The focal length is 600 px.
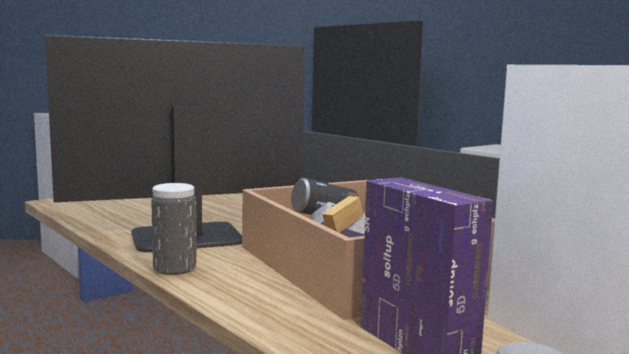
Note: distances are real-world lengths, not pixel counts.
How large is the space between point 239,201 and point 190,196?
607 mm

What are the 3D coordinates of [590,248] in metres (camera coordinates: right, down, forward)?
(0.336, 0.088, 0.726)

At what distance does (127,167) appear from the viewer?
1202 mm

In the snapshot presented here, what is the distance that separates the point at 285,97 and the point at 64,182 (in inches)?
18.95

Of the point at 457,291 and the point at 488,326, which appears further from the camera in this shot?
the point at 488,326

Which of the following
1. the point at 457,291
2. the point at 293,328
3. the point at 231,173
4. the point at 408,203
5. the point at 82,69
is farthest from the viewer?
the point at 231,173

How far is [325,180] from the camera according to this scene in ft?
6.00

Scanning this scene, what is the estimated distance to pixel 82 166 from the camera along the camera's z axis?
1.17m

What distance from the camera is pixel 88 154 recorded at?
1172 mm

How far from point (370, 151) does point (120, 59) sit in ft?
2.47

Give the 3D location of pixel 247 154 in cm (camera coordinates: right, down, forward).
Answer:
(-14.5, -4.9, 128.6)

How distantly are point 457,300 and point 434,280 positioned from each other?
0.03m

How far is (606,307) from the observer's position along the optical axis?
71.1cm

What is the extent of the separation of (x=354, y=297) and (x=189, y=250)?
0.33m

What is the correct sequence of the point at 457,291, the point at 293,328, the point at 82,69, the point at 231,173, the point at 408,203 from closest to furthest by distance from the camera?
the point at 457,291, the point at 408,203, the point at 293,328, the point at 82,69, the point at 231,173

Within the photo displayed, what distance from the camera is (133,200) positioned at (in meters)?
1.62

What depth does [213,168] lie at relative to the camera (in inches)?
49.79

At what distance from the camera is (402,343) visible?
2.515 ft

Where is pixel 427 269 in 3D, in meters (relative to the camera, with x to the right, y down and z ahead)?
(0.135, 0.111, 0.716)

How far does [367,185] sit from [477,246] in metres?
0.18

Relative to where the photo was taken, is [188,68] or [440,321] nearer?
[440,321]

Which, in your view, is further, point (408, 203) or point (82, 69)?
point (82, 69)

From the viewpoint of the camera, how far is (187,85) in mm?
1217
